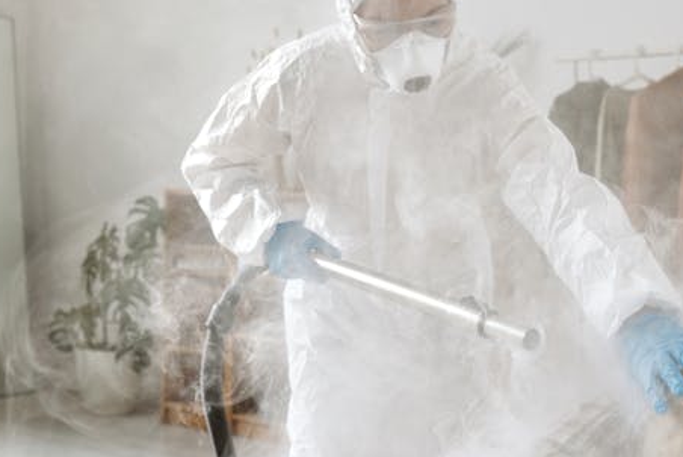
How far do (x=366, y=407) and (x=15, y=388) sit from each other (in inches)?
149

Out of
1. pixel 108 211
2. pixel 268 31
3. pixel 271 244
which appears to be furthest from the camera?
pixel 108 211

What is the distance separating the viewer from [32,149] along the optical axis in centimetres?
513

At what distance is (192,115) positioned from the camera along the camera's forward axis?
437 centimetres

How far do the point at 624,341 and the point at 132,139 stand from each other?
365 centimetres

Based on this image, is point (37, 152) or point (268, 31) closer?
point (268, 31)

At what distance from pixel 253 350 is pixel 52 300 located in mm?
3143

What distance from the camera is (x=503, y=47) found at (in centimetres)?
347

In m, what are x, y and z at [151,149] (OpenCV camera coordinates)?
(-0.80, -0.33, 4.62)

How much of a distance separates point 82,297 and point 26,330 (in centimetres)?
53

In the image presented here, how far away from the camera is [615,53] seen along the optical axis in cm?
330

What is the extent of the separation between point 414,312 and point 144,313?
3.14m

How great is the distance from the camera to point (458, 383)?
1608 mm

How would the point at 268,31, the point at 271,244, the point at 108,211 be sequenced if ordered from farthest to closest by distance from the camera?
the point at 108,211, the point at 268,31, the point at 271,244

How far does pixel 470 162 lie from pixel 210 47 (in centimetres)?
268

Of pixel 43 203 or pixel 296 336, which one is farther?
pixel 43 203

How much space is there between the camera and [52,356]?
507 cm

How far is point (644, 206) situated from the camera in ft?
9.77

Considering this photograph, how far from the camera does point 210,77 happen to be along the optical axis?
4191 mm

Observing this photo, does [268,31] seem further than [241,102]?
Yes

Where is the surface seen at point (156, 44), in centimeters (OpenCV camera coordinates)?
(-74, -73, 438)

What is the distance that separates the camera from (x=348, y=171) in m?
1.70

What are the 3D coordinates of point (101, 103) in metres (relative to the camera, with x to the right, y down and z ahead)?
(-1.04, -0.54, 4.77)
